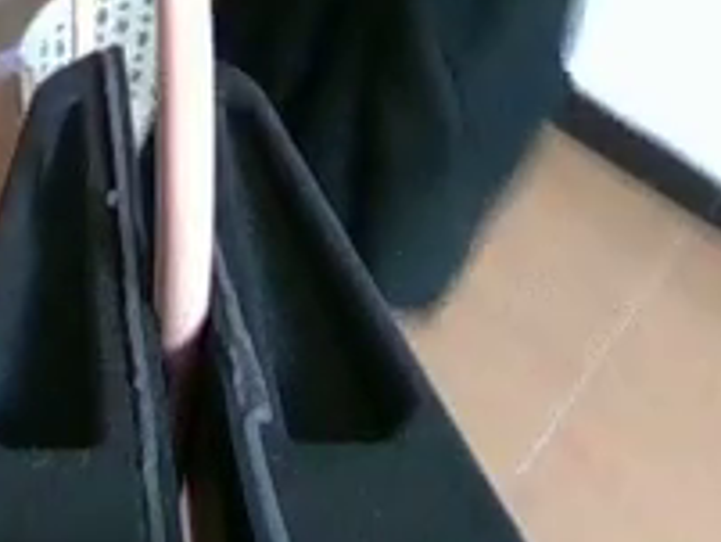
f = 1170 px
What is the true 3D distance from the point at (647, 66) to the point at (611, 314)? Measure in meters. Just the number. 0.32
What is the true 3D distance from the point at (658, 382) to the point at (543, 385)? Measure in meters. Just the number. 0.14
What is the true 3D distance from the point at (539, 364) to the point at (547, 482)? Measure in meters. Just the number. 0.15
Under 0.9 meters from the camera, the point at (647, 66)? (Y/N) N
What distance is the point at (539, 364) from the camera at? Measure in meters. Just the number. 1.51
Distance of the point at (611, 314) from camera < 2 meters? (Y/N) Y
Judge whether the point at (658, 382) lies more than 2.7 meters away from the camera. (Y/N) N
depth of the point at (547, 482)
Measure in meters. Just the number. 1.42
